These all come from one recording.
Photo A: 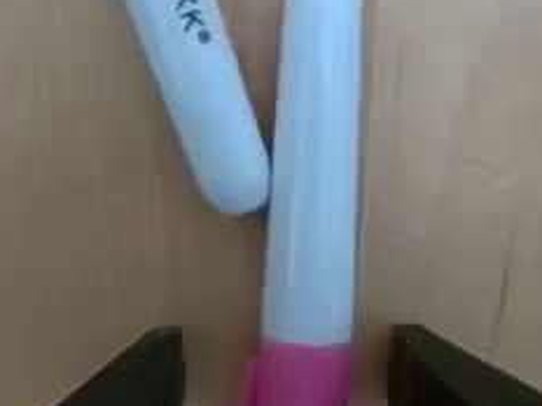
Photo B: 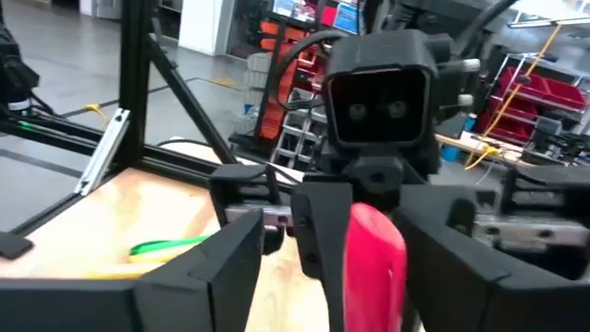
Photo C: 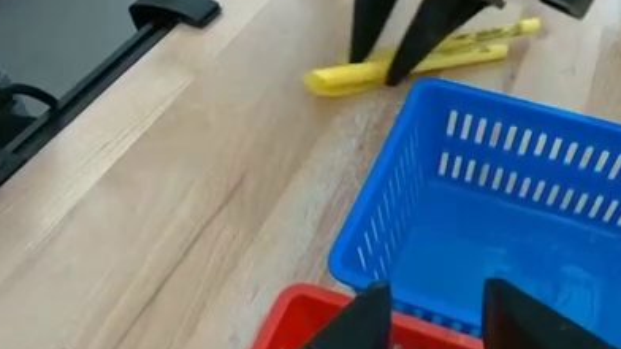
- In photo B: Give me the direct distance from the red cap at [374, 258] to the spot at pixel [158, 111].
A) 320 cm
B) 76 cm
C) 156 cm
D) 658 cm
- A
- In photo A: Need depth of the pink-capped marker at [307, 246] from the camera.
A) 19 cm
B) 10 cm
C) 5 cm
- B
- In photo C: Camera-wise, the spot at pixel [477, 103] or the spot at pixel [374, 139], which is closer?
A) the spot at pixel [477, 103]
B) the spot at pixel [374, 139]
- A
